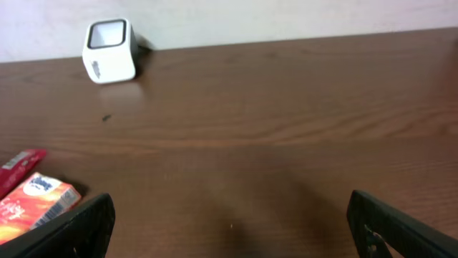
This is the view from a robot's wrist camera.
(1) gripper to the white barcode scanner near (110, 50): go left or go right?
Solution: left
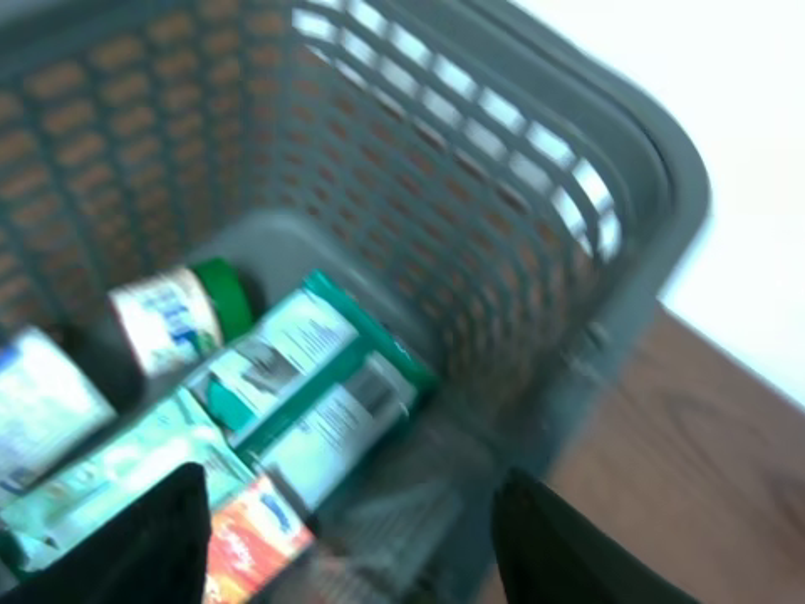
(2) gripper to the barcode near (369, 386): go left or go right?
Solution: right
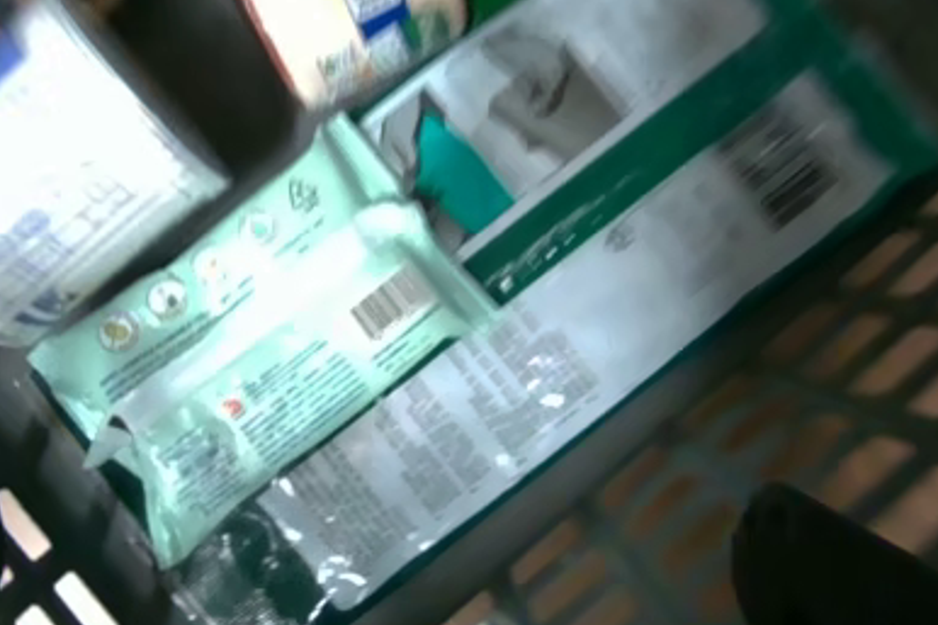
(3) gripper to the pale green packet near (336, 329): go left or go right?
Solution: left
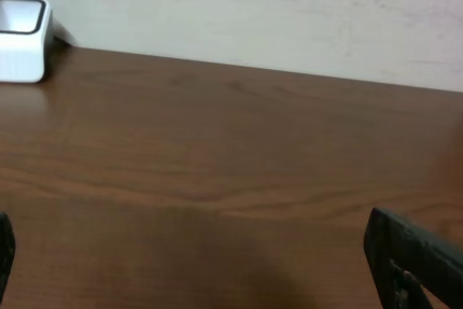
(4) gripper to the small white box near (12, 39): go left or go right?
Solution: left
